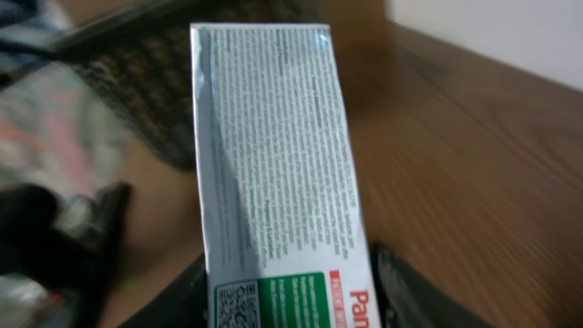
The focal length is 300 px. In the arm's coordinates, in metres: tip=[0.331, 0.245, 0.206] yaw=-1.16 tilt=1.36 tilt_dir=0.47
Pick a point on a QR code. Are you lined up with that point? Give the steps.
QR code: pixel (238, 306)
Where the gripper would land if it went straight down: (288, 271)
Error right in the image ≈ -0.009 m
Error up in the image ≈ -0.017 m
Image right, in the arm's axes = (cos(yaw), sin(yaw)) = (cos(-1.16), sin(-1.16)) = (0.399, -0.917)
Image up, in the arm's axes = (-sin(yaw), cos(yaw)) = (0.917, 0.399)
Move = error right × image right + error up × image up = -0.009 × (0.399, -0.917) + (-0.017) × (0.917, 0.399) = (-0.019, 0.001) m
Goal = tip + move = (0.331, 0.245) + (-0.019, 0.001) = (0.312, 0.246) m
Distance to move = √((-0.019)² + 0.001²) = 0.019 m
Lined up (within 0.02 m)? 0.019 < 0.02, so yes
